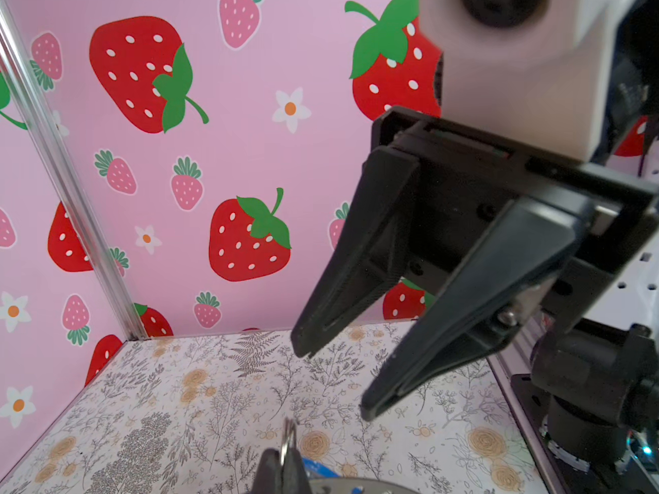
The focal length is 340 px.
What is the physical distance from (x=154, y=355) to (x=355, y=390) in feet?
1.397

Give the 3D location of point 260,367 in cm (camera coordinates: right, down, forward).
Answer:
(-12.3, 19.9, 57.3)

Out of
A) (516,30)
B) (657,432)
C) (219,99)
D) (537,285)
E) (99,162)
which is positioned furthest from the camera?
(99,162)

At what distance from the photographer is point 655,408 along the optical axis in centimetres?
31.0

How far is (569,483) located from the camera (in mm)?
353

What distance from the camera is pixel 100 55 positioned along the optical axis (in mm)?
555

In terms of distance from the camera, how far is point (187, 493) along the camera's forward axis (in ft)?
1.263

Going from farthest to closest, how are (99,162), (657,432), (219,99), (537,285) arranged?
1. (99,162)
2. (219,99)
3. (657,432)
4. (537,285)

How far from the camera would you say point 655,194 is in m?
0.113

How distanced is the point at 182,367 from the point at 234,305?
0.542ft

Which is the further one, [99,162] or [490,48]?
[99,162]

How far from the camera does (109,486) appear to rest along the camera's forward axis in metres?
0.401

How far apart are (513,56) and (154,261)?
74.1 cm

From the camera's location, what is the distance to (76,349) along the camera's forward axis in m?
0.612

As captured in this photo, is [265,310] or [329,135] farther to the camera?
[265,310]

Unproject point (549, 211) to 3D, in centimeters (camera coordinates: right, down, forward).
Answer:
(6.4, -0.9, 11.3)

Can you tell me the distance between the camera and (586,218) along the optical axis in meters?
0.113

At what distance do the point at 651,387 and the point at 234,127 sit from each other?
1.931 feet

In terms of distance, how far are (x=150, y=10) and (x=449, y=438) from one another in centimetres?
71.6

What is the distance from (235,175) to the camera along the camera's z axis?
2.018 ft

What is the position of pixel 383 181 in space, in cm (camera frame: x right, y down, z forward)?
(1.9, -2.2, 13.4)

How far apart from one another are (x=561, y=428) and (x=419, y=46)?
1.563ft
